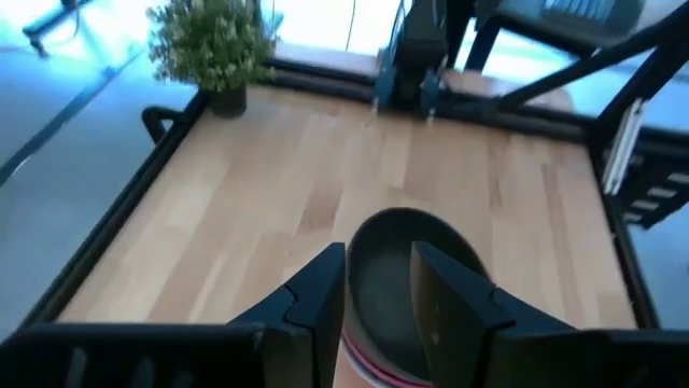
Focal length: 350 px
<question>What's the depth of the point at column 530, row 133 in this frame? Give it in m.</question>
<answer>~0.669 metres.</answer>
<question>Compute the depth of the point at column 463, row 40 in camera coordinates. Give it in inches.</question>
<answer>~33.0 inches.</answer>
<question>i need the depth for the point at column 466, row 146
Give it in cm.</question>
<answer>~64.8 centimetres.</answer>
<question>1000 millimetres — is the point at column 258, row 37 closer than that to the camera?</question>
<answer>Yes.</answer>
